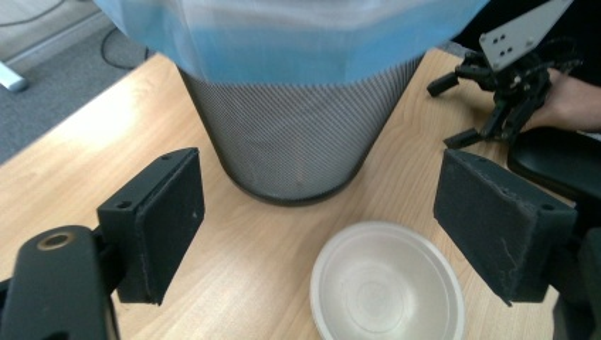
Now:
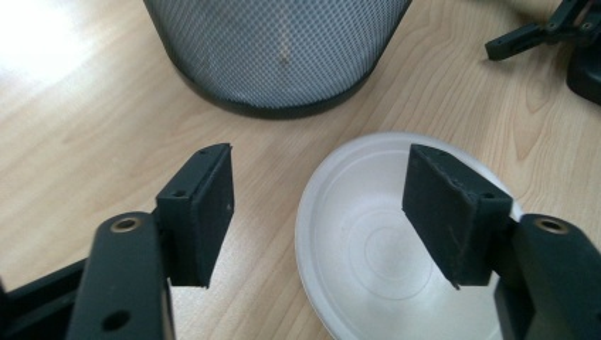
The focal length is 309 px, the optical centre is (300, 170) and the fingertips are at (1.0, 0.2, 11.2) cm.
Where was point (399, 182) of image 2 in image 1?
[381, 251]
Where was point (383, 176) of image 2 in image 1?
[369, 248]
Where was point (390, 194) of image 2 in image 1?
[375, 259]
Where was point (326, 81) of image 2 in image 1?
[328, 175]
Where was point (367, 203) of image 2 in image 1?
[359, 265]
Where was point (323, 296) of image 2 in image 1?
[328, 331]
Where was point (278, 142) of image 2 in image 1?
[297, 223]
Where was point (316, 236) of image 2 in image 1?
[323, 292]
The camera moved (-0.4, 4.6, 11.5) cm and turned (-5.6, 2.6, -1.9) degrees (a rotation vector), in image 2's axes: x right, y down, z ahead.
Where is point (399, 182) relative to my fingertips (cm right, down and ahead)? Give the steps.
In image 1: (381, 251)
Lens distortion: small
Corrected for the turn = (381, 251) rotated by (5.6, -2.6, 1.9) degrees = (363, 221)
Parallax in y = 221 - 182 = 39 px
Pixels from centre = 221 - 170 = 51 px
Depth = (focal length * move down - pixels from centre * move ahead) / parallax = (309 * 4.6 - 51 * 11.5) / 39 = (1421.4 - 586.5) / 39 = 834.9 / 39 = 21.4 cm
Right of the camera = (x - centre x) * depth / focal length = (399 - 300) * 21.4 / 309 = 6.9 cm
Down from the camera = (y - centre y) * depth / focal length = (182 - 170) * 21.4 / 309 = 0.8 cm
From the fingertips = (right, down, depth) - fingertips = (6.9, 0.8, 21.4) - (1.0, 0.2, 11.2) = (5.9, 0.6, 10.2) cm
If I closed now, would that point be between the fingertips? no
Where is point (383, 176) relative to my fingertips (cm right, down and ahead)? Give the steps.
In image 1: (369, 248)
Lens distortion: small
Corrected for the turn = (369, 248) rotated by (5.6, -2.6, 1.9) degrees = (351, 218)
Parallax in y = 218 - 176 = 42 px
Pixels from centre = 218 - 170 = 48 px
Depth = (focal length * move down - pixels from centre * move ahead) / parallax = (309 * 4.6 - 48 * 11.5) / 42 = (1421.4 - 552) / 42 = 869.4 / 42 = 20.7 cm
Right of the camera = (x - centre x) * depth / focal length = (383 - 300) * 20.7 / 309 = 5.6 cm
Down from the camera = (y - centre y) * depth / focal length = (176 - 170) * 20.7 / 309 = 0.4 cm
From the fingertips = (right, down, depth) - fingertips = (5.6, 0.4, 20.7) - (1.0, 0.2, 11.2) = (4.6, 0.2, 9.5) cm
If I closed now, would that point be between the fingertips? no
